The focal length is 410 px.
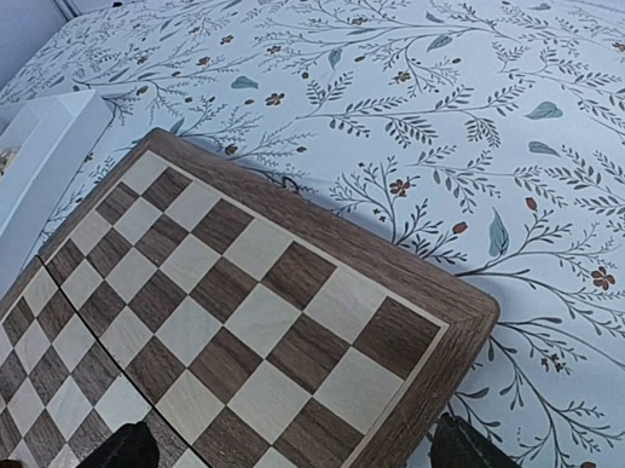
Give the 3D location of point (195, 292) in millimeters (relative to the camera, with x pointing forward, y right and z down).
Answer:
(222, -65, 32)

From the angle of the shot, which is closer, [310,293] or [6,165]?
[310,293]

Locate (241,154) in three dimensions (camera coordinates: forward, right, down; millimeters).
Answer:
(308, -54, -61)

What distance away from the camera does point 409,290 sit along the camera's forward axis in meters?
0.195

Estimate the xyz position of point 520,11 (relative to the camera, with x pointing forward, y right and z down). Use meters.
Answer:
(0.333, 0.209, -0.218)

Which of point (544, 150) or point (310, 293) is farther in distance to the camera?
point (544, 150)

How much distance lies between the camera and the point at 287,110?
12.68 inches

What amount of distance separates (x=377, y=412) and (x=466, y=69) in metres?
0.269

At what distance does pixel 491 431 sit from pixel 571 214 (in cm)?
13.6

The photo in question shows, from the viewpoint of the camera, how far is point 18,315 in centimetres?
24.5

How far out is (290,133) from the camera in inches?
12.07

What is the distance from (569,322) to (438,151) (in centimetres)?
13.9

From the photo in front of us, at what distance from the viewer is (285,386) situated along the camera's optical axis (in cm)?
18.3

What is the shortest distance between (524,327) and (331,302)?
0.339ft

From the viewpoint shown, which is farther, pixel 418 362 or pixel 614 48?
pixel 614 48

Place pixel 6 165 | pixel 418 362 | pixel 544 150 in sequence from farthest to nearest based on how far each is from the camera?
pixel 6 165
pixel 544 150
pixel 418 362

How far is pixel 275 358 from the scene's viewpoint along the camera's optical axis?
0.192 m

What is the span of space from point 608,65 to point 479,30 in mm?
123

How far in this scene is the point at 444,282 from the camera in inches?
7.62

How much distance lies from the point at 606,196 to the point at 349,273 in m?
0.175

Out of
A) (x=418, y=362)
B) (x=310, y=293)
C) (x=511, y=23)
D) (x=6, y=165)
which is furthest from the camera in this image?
(x=6, y=165)

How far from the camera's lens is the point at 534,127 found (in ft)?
0.847

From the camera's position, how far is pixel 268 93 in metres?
0.340
